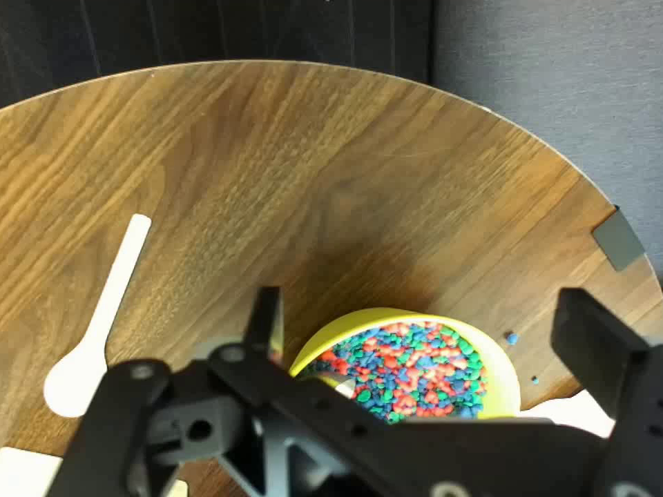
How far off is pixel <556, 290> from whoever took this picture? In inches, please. It's about 15.7 inches away.
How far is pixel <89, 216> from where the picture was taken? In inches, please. About 11.8 inches.
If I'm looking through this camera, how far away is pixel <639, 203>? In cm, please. 109.9 centimeters from the camera.
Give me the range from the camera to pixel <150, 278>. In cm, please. Roughly 32.4 centimeters from the viewpoint.
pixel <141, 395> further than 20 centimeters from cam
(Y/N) N
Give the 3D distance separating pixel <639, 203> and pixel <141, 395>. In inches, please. About 48.2 inches.
